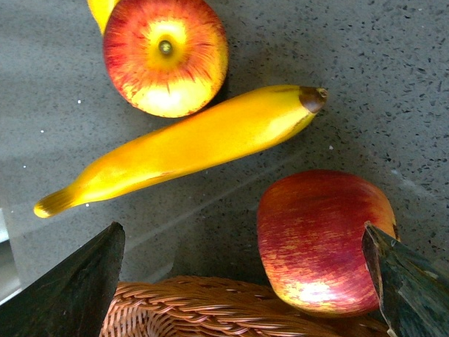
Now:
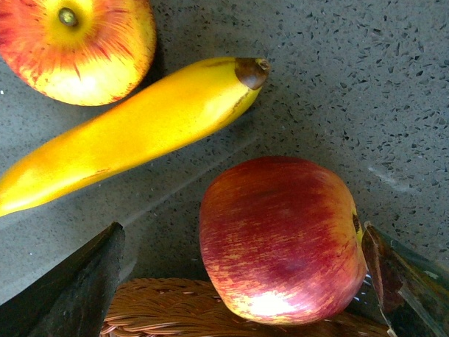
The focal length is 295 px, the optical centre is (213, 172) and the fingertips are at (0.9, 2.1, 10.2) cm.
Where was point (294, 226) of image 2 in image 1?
[344, 226]
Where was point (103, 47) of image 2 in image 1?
[190, 71]
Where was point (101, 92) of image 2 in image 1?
[182, 106]
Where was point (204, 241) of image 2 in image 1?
[264, 234]
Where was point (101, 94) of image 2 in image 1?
[182, 108]
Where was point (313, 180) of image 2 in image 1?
[361, 190]
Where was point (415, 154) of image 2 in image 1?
out of view
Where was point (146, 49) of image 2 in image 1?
[220, 74]
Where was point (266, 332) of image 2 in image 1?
[309, 319]
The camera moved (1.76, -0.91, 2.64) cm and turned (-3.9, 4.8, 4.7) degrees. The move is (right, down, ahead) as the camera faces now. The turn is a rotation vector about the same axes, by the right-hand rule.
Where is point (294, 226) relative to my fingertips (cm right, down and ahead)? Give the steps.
Match in image 1: (344, 226)
Lens distortion: small
Without the rotation = (344, 226) rotated by (3.9, -4.8, -4.7) degrees = (317, 195)
Disparity in y = 195 - 226 = -31 px
Pixels from centre = 195 - 172 = 23 px
Depth = (focal length * move down - pixels from centre * move ahead) / disparity = (295 * (-0.91) - 23 * 2.64) / (-31) = (-268.45 - 60.72) / (-31) = -329.17 / (-31) = 10.6 cm
Right of the camera = (x - centre x) * depth / focal length = (294 - 213) * 10.6 / 295 = 2.9 cm
Down from the camera = (y - centre y) * depth / focal length = (226 - 172) * 10.6 / 295 = 1.9 cm
Offset = (right, down, depth) - fingertips = (2.9, 1.9, 10.6) - (0.9, 2.1, 10.2) = (2.0, -0.2, 0.4) cm
Is that point where the fingertips would close? maybe
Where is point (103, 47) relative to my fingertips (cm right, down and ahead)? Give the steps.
Match in image 1: (190, 71)
Lens distortion: small
Without the rotation = (190, 71) rotated by (3.9, -4.8, -4.7) degrees = (155, 50)
Disparity in x = 155 - 103 = 52 px
Pixels from centre = 155 - 213 = -58 px
Depth = (focal length * move right - pixels from centre * move ahead) / disparity = (295 * 1.76 - (-58) * 2.64) / 52 = (519.2 - (-153.12)) / 52 = 672.32 / 52 = 12.9 cm
Right of the camera = (x - centre x) * depth / focal length = (103 - 213) * 12.9 / 295 = -4.8 cm
Down from the camera = (y - centre y) * depth / focal length = (47 - 172) * 12.9 / 295 = -5.5 cm
Offset = (right, down, depth) - fingertips = (-4.8, -5.5, 12.9) - (0.9, 2.1, 10.2) = (-5.7, -7.6, 2.7) cm
Is that point where the fingertips would close? no
